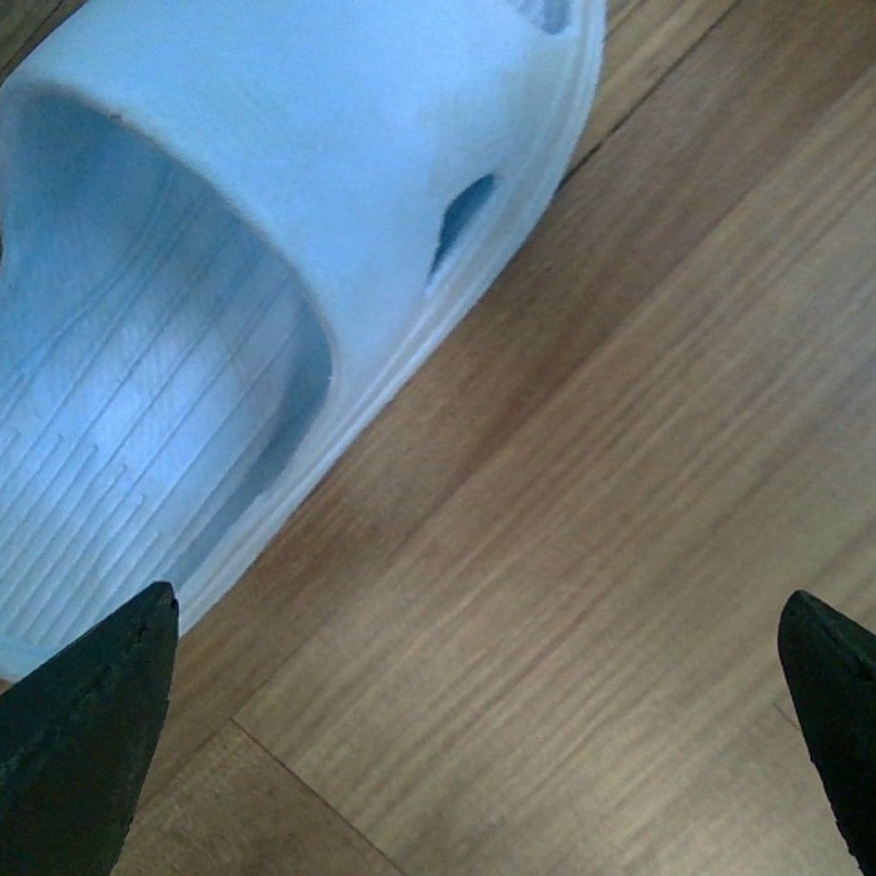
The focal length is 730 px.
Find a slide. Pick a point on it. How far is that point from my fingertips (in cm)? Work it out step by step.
Where the fingertips would meet: at (477, 609), depth ~ 10.0 cm
Slide: at (239, 274), depth ~ 17.4 cm
Forward = object depth - fingertip depth = 17.4 - 10.0 = 7.4 cm
Right of the fingertips ~ -5.1 cm
Down from the fingertips ~ -6.4 cm
Straight-line distance = sqrt(forward**2 + right**2 + down**2) = sqrt(7.4**2 + (-5.1)**2 + (-6.4)**2) = 11.0 cm
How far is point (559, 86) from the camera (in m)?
0.165
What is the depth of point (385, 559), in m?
0.192
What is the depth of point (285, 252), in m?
0.119
